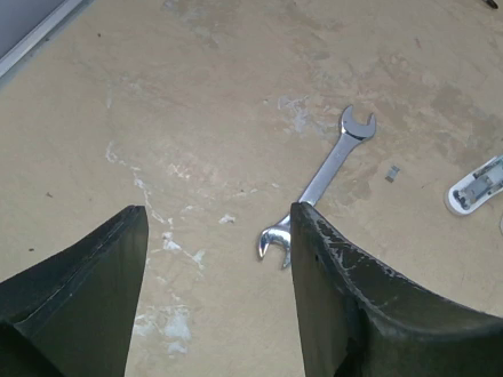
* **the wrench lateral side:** right
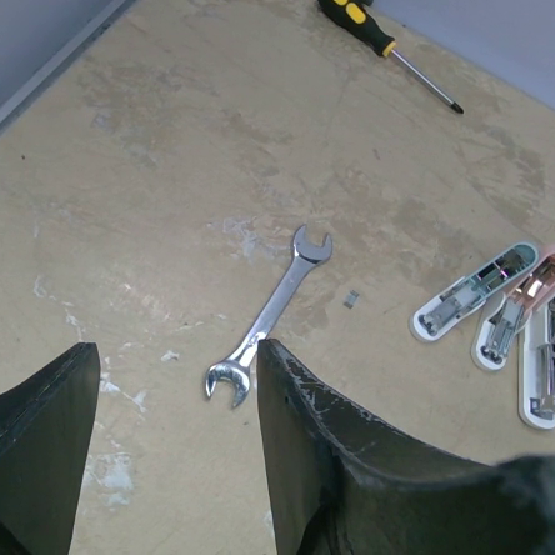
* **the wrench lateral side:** right
